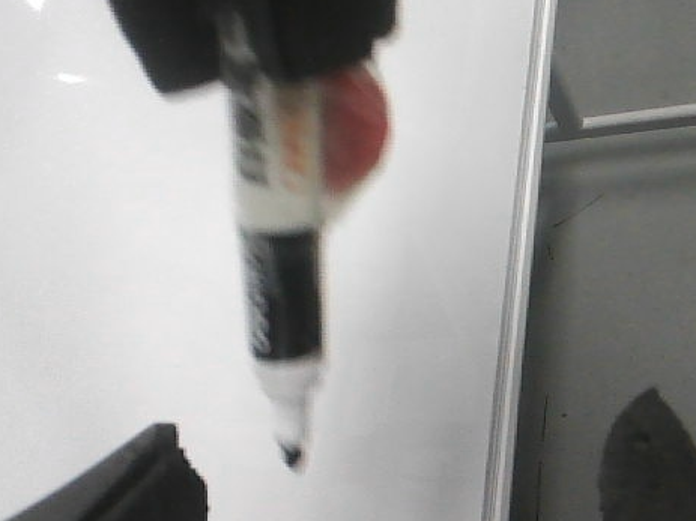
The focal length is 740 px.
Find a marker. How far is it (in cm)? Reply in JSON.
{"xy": [277, 125], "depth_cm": 11.8}
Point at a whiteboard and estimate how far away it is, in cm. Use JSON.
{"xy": [80, 295], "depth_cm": 32.7}
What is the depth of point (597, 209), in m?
1.25
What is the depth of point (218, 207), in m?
0.36
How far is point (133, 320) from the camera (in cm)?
33.6
